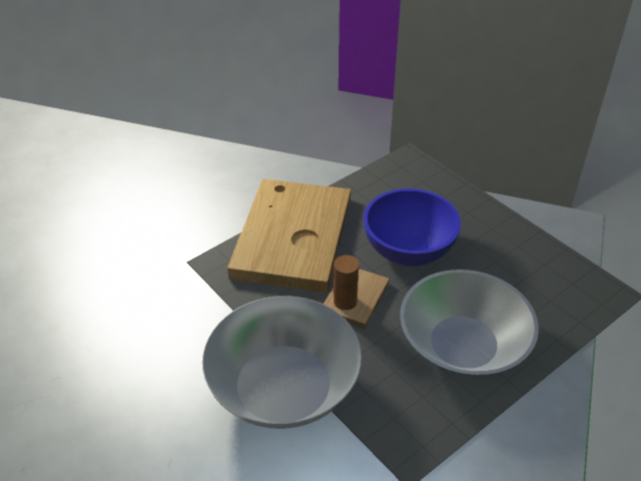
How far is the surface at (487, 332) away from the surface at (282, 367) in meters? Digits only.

0.230

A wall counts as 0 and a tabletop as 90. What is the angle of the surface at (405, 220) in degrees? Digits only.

44

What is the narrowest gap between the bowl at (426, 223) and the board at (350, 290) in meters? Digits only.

0.020

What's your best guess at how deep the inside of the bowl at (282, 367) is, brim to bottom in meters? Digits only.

0.046

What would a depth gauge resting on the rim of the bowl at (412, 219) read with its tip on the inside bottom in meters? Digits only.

0.048

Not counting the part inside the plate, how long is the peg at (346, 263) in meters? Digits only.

0.061

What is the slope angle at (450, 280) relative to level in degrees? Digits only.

53

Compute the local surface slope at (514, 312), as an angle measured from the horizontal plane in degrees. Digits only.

51

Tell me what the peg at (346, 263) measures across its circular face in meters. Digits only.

0.027

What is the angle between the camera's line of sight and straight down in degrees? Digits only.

46

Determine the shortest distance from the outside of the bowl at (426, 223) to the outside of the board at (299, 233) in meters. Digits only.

0.035

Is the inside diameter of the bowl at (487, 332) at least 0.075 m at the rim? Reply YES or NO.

YES

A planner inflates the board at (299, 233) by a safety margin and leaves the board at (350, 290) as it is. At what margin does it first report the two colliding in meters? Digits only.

0.006

